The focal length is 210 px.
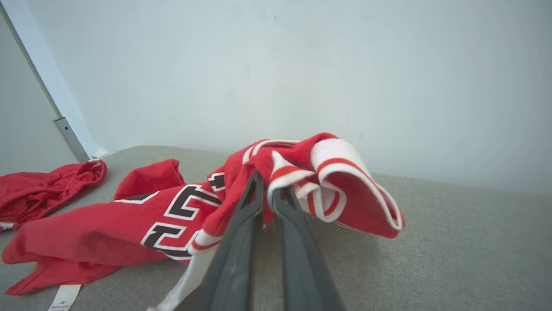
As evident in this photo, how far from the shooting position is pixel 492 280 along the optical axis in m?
0.163

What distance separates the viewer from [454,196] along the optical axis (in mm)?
259

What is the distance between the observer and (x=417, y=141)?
416mm

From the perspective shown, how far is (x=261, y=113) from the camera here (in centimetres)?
52.3

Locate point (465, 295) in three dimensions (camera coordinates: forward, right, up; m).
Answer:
(0.156, 0.148, -0.109)

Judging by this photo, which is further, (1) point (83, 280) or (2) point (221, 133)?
(2) point (221, 133)

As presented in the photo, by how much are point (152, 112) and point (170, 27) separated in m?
0.285

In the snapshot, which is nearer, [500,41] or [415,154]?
[500,41]

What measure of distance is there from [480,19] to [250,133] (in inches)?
18.90

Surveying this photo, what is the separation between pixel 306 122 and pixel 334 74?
0.118 metres

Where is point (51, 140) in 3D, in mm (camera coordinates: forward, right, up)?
(784, -865, 57)

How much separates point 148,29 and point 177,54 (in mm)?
101

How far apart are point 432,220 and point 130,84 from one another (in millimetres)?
820

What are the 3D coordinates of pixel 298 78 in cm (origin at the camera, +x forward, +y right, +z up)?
(44.7, 4.9, 16.0)

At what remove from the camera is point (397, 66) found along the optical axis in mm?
369

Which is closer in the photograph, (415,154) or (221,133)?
(415,154)

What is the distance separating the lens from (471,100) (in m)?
0.349

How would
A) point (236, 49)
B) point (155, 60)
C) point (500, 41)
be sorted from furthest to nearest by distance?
point (155, 60)
point (236, 49)
point (500, 41)

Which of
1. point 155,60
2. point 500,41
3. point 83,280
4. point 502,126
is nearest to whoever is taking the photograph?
point 83,280

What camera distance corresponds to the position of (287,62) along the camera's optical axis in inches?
17.25

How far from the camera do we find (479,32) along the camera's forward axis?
30.2cm

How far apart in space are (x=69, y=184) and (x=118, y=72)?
48.5 cm

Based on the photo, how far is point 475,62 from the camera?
0.322 metres
